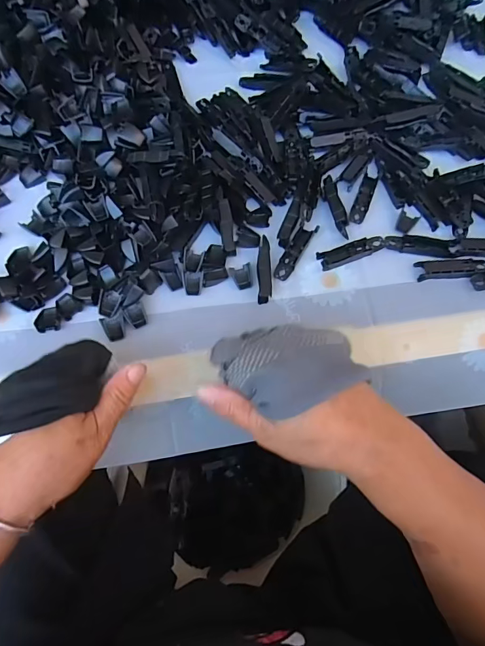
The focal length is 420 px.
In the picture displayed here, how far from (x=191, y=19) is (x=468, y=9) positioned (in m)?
0.342

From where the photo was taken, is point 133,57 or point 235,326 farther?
point 133,57

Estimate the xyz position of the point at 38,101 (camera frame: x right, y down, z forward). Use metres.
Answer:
(-0.204, -0.222, 0.422)

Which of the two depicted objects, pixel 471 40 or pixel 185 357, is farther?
pixel 471 40

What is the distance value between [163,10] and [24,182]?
10.61 inches

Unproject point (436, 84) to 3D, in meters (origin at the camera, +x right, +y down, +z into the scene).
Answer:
(0.215, -0.265, 0.467)

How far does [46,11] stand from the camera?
1.350 feet

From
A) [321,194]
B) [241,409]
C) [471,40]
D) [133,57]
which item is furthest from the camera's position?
[471,40]

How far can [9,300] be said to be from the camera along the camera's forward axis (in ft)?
1.202

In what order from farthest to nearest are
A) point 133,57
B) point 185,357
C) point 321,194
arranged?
point 133,57 → point 321,194 → point 185,357

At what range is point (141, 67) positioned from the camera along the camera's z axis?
429mm

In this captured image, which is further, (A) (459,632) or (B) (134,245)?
(B) (134,245)

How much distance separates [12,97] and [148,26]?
7.41 inches

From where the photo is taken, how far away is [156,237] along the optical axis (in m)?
0.384

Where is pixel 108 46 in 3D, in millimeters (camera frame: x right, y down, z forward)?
(-132, -274, 416)

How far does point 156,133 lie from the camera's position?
0.403 metres

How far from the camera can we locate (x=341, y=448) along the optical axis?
0.256 meters

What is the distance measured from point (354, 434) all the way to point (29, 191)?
1.264 feet

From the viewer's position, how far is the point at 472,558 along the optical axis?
0.252 metres

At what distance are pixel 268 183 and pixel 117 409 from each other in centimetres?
26.2

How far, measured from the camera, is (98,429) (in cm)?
26.8

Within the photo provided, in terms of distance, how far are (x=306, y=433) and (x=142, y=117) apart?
337 mm

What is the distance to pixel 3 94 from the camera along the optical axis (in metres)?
0.400
